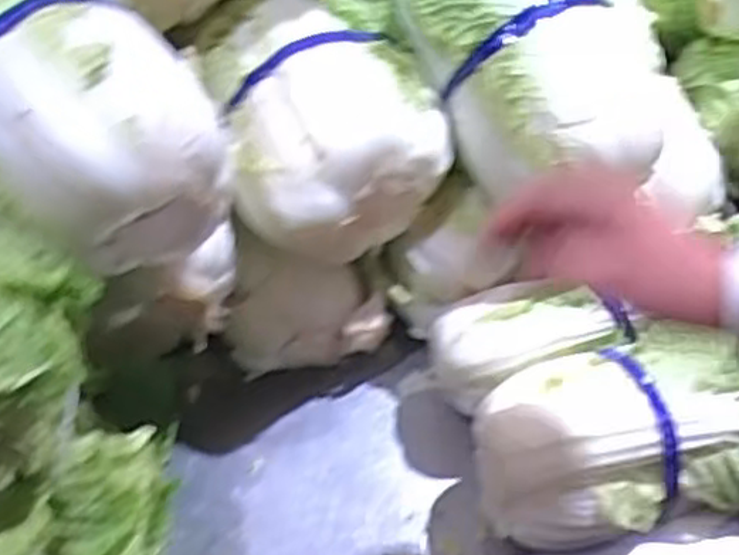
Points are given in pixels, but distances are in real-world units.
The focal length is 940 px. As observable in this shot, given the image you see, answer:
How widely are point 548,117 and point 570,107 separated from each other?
0.054ft

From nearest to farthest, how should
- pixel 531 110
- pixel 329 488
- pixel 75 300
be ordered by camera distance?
pixel 75 300 → pixel 531 110 → pixel 329 488

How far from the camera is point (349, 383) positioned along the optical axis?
791 millimetres

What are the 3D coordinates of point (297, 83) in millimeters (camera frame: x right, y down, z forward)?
(-50, -135, 648)

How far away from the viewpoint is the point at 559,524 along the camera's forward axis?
0.62m

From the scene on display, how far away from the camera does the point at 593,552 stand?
64.1 centimetres

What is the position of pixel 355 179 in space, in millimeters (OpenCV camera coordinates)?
(-10, -67, 638)

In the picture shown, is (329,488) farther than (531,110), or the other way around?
(329,488)

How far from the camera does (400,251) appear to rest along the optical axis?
2.413 feet

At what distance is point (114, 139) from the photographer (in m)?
0.49

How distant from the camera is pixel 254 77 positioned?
66.4 cm

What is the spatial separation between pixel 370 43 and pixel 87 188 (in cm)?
27.2

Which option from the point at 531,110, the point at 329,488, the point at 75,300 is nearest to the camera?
the point at 75,300

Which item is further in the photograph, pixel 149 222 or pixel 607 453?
pixel 607 453

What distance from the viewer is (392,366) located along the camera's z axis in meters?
0.79

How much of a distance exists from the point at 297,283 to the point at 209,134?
19.8 centimetres

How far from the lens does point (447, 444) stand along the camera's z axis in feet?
2.50

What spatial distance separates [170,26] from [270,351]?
25.9cm

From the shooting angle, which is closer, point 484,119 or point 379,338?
point 484,119

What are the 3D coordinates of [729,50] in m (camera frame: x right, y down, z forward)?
(0.321, -0.202, 0.832)

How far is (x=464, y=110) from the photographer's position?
67.0 cm

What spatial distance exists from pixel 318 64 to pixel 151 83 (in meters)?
0.17

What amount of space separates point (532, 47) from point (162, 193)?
0.949 feet
